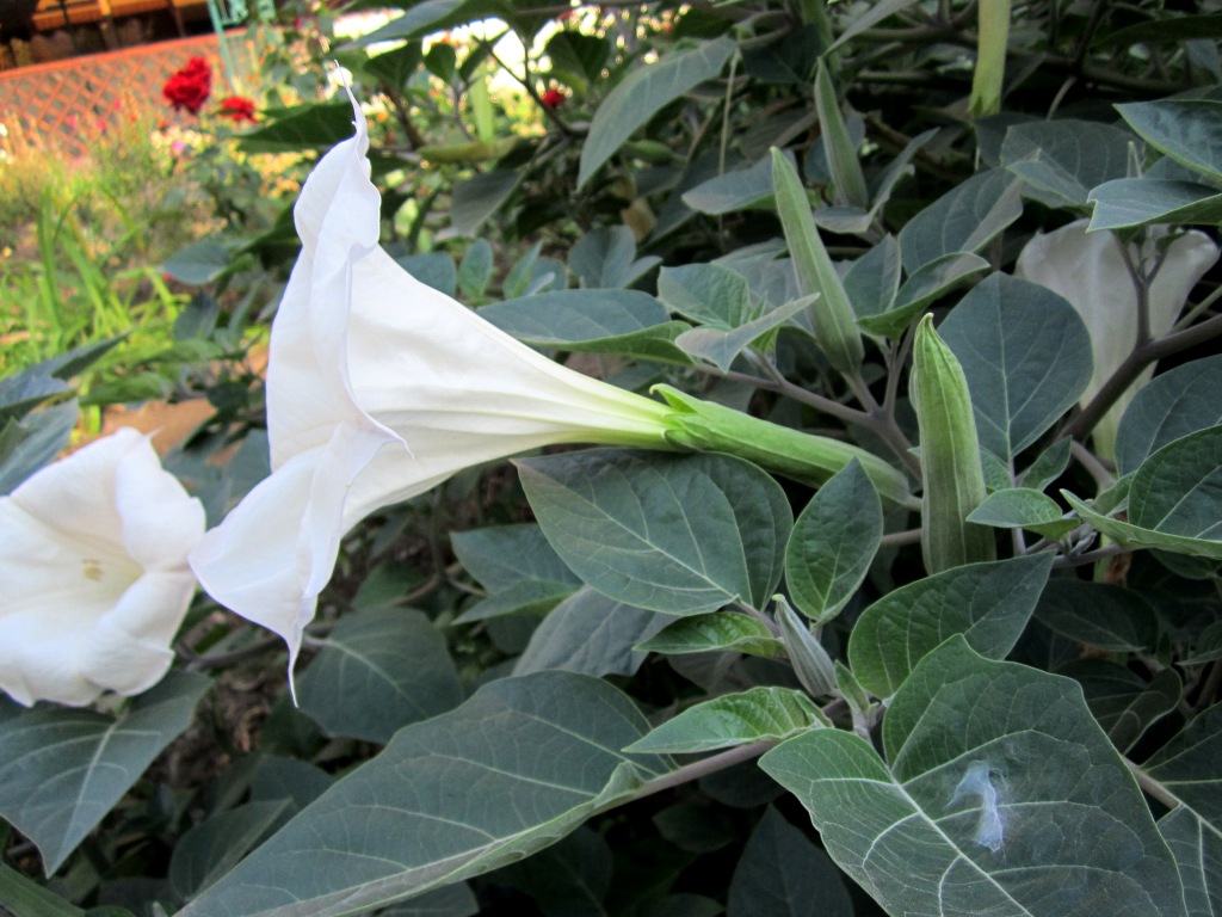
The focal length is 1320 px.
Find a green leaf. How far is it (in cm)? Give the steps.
Location: (661, 524)
Edges: (526, 496), (783, 552)
Span in pixels = √((783 - 526)² + (552 - 496)²) = 263 px
True span ≈ 6.8 cm
Distance = focal length · true span / span in pixels = 1320 · 6.8 / 263 = 34.1 cm
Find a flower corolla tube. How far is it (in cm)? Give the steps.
Location: (420, 408)
Edges: (269, 413), (900, 472)
Span in pixels = √((900 - 269)² + (472 - 413)²) = 634 px
True span ≈ 16.3 cm
Distance = focal length · true span / span in pixels = 1320 · 16.3 / 634 = 33.9 cm
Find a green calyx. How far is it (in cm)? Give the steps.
Location: (772, 444)
Edges: (650, 391), (907, 486)
Span in pixels = √((907 - 650)² + (486 - 391)²) = 274 px
True span ≈ 7.4 cm
Distance = focal length · true span / span in pixels = 1320 · 7.4 / 274 = 35.6 cm
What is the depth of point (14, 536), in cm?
44.6
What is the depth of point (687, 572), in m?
0.335
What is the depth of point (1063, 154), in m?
0.389
